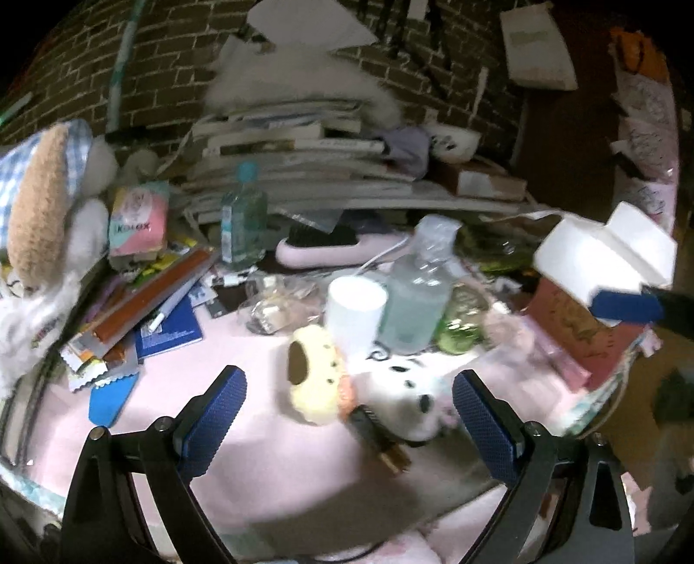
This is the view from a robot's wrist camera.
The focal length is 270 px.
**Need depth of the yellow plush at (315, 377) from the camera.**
14.6 cm

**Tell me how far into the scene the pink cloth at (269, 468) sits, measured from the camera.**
11.7 cm

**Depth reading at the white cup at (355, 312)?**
17.1 cm

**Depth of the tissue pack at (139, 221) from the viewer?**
20.0 cm

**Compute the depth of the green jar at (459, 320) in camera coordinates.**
19.8 cm

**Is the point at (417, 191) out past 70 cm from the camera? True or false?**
False

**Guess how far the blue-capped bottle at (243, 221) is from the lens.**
24.9 cm

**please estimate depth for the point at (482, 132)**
64.2 cm

